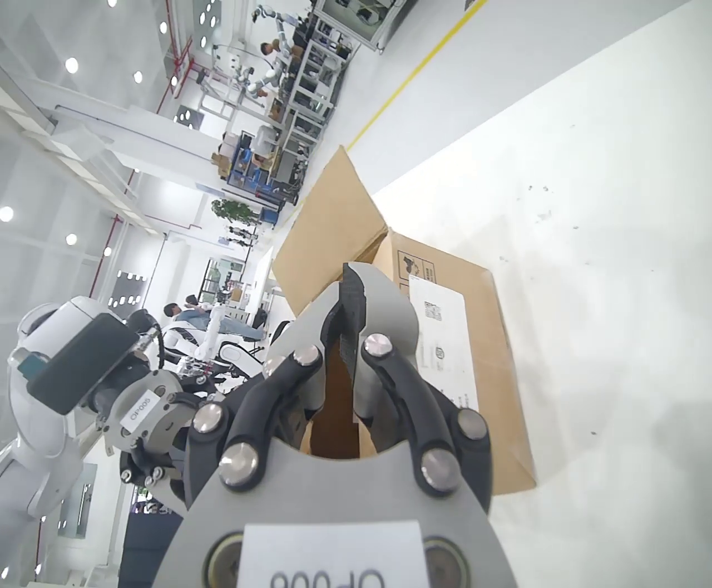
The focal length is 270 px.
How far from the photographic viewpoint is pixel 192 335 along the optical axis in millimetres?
2031

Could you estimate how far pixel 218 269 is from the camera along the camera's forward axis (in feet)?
21.296

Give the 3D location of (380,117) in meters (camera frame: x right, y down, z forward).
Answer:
(0.322, -1.635, 2.574)

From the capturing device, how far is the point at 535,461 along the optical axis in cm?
22.8

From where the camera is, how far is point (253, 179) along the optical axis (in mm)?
5064

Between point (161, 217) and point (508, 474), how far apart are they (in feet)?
25.845

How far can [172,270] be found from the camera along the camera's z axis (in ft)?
21.044

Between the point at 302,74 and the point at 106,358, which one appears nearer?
the point at 106,358

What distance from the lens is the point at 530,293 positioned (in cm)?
28.2

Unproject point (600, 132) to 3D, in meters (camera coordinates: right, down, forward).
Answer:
(0.268, -0.159, 0.254)

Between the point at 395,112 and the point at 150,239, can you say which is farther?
the point at 150,239

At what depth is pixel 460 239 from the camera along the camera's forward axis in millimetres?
398

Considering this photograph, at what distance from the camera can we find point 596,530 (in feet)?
0.567

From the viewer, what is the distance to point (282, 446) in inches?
2.41

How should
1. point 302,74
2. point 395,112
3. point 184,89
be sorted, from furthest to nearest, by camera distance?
1. point 184,89
2. point 302,74
3. point 395,112

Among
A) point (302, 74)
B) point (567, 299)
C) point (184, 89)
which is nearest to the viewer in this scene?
point (567, 299)

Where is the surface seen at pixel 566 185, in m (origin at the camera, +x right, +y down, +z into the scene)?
(0.241, -0.107, 0.276)

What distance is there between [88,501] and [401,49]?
884.4 cm

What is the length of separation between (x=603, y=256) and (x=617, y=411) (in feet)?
0.436

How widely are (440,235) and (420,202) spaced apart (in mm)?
113

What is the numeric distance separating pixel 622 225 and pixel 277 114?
18.218ft

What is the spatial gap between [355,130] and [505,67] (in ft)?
7.342

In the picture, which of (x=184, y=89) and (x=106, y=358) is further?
(x=184, y=89)
